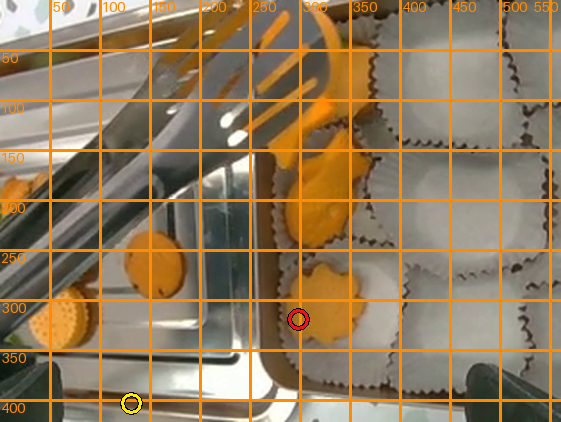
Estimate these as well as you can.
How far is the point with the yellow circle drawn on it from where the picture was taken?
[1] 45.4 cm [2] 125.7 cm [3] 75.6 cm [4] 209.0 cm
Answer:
[1] 45.4 cm
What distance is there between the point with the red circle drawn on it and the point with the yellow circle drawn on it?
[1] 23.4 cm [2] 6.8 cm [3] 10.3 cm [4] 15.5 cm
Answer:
[4] 15.5 cm
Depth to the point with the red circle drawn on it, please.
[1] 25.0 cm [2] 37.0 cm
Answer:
[2] 37.0 cm
